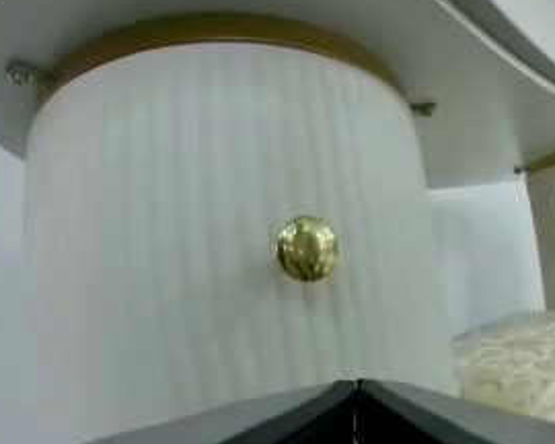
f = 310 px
(1) Of the two, point column 514, row 227 and point column 440, row 83, which one is farther back?
(1) point column 514, row 227
(2) point column 440, row 83
Solution: (1)
(2) Of the two, point column 549, row 373 and point column 183, row 169, which one is farther back?
(1) point column 183, row 169
(2) point column 549, row 373
Solution: (2)
(3) Please determine how far apart point column 549, row 373 and point column 514, row 227 are.
(1) 1.482 metres
(2) 0.855 metres
Solution: (2)
